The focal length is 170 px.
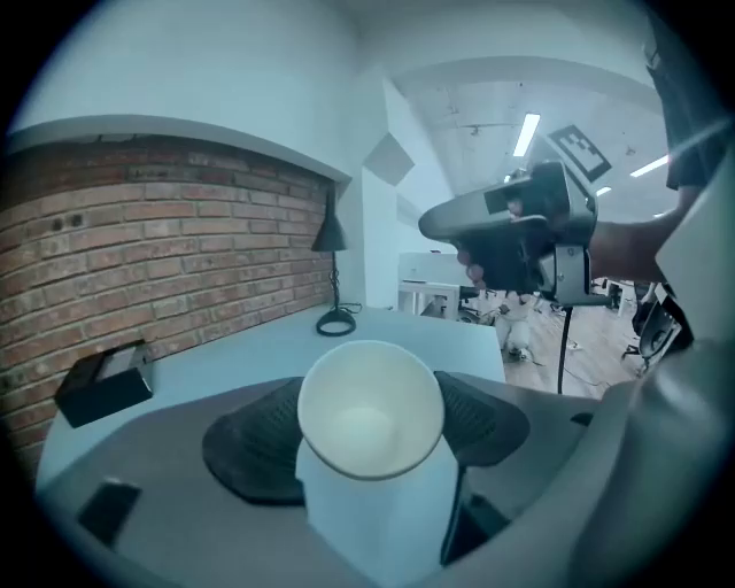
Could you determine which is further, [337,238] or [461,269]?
[461,269]

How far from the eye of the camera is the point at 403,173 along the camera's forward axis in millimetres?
1010

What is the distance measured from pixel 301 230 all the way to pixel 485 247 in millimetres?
783

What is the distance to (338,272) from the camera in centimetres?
98.8

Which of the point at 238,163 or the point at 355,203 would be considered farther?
the point at 355,203

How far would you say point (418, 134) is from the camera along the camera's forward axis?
5.364 ft

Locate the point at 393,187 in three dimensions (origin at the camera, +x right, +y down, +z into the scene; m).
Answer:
(0.158, -0.702, 1.066)

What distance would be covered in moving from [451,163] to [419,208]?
2673mm

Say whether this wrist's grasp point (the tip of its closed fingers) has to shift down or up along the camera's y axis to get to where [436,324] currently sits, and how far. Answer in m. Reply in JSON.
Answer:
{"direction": "down", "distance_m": 0.074}

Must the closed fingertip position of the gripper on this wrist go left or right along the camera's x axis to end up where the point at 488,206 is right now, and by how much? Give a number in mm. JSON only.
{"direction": "right", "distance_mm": 86}

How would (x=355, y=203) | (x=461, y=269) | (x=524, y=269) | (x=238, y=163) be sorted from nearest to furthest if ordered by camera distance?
(x=524, y=269) → (x=238, y=163) → (x=355, y=203) → (x=461, y=269)

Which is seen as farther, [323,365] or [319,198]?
[319,198]

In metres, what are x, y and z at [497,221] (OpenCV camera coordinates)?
(0.101, -0.055, 0.113)

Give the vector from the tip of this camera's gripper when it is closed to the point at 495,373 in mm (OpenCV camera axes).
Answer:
(295, 146, 232)

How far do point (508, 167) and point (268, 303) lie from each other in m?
4.952

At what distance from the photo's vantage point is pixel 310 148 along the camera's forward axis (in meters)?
0.570

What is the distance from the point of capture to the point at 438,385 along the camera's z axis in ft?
0.253

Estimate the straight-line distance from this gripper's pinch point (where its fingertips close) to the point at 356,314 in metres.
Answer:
0.650

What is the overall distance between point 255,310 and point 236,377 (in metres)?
0.326

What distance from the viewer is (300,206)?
2.386 feet

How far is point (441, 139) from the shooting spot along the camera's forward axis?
2.296m

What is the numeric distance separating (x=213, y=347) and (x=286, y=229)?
1.770 feet

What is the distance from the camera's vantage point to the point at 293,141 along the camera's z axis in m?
0.499

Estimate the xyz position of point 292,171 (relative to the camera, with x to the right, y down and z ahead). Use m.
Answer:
(-0.351, -0.543, 0.655)

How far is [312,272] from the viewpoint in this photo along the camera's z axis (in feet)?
2.765

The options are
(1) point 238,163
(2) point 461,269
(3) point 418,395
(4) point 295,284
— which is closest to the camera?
(3) point 418,395

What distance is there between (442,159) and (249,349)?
4.161 m
